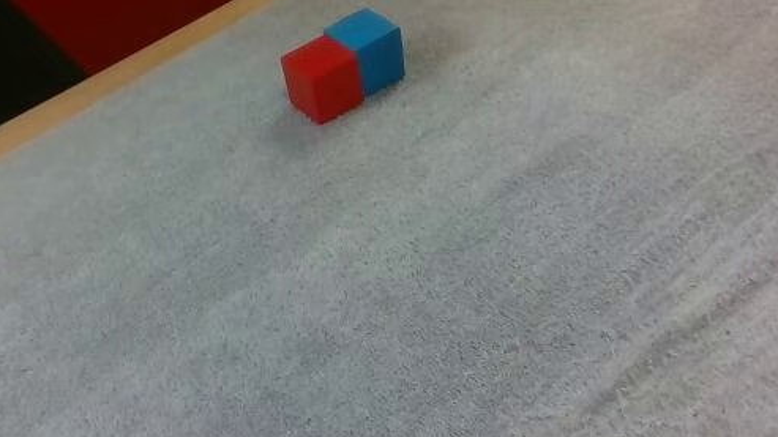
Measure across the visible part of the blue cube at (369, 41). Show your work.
Actual size ≈ 5.7 cm
Endpoints: (352, 14), (395, 81)
Size in the image = sqrt((395 - 352)^2 + (81 - 14)^2) = 80 px
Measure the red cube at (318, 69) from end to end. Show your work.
Actual size ≈ 5.4 cm
Endpoints: (306, 44), (341, 114)
Size in the image = sqrt((341 - 306)^2 + (114 - 44)^2) = 78 px
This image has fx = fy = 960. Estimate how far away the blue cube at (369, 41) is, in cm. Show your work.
Distance from the camera = focal length * actual size / size in the image = 960 * 5.7 / 80 = 68.4 cm
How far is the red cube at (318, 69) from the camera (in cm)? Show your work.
Distance from the camera = focal length * actual size / size in the image = 960 * 5.4 / 78 = 66.5 cm
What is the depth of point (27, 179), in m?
0.675
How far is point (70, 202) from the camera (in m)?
0.649
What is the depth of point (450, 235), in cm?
57.2
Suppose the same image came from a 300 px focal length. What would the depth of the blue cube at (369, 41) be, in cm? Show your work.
Distance from the camera = focal length * actual size / size in the image = 300 * 5.7 / 80 = 21.4 cm
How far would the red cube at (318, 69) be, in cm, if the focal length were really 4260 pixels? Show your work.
Distance from the camera = focal length * actual size / size in the image = 4260 * 5.4 / 78 = 294.9 cm
